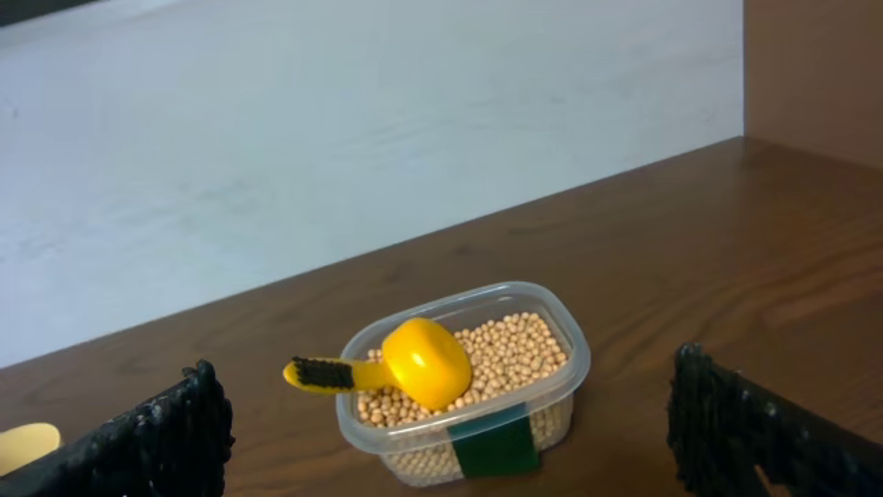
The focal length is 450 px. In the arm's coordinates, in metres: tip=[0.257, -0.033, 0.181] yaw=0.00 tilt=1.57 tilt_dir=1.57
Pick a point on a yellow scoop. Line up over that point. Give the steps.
Yellow scoop: at (424, 366)
Where the gripper would land: below the picture
Gap right in the picture: about -0.038 m
Gap up in the picture: about 0.154 m
Picture right, in the arm's axes = (cos(yaw), sin(yaw)) = (cos(0.00), sin(0.00)) = (1.000, 0.000)
Picture up, in the arm's axes = (-sin(yaw), cos(yaw)) = (0.000, 1.000)
Move = gap right * picture right + gap up * picture up = -0.038 * (1.000, 0.000) + 0.154 * (0.000, 1.000) = (-0.038, 0.154) m
Target = tip + move = (0.257, -0.033) + (-0.038, 0.154) = (0.219, 0.121) m
Length of the move = sqrt((-0.038)^2 + 0.154^2) = 0.159 m
Lined up already (within 0.02 m)? 0.159 >= 0.02, so no
